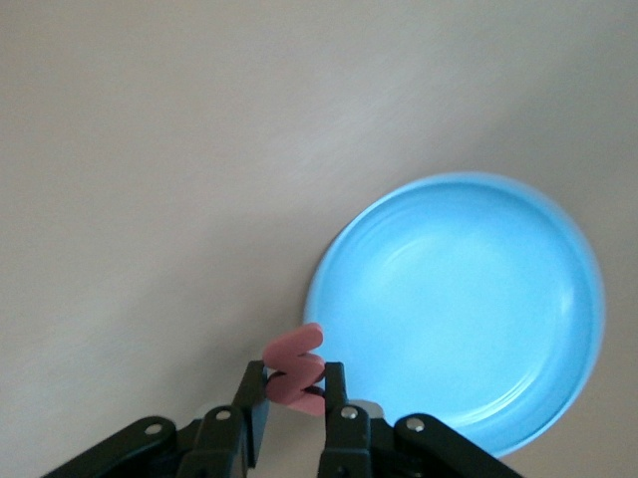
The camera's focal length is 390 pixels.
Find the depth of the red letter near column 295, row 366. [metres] Approx. 0.149 m.
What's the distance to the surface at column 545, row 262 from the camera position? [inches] Approx. 10.6 in.
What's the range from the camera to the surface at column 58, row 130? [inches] Approx. 10.3 in.
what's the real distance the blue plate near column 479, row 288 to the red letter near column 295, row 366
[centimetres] Approx. 17.7 cm.
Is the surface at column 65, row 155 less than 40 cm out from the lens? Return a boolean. True
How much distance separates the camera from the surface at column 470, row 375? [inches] Approx. 11.0 in.
